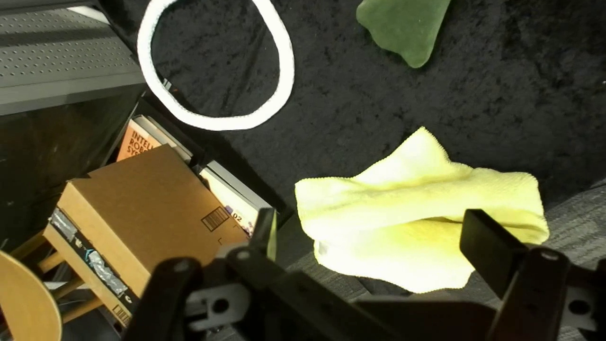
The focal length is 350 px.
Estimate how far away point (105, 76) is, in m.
1.201
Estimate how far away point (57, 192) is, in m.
1.522
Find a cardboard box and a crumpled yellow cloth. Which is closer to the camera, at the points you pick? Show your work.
Cardboard box: pixel (156, 203), depth ~ 75.7 cm
Crumpled yellow cloth: pixel (416, 203), depth ~ 25.7 cm
Compare the depths: 25.7 < 75.7
Closer to the camera: crumpled yellow cloth
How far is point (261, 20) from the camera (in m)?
0.324
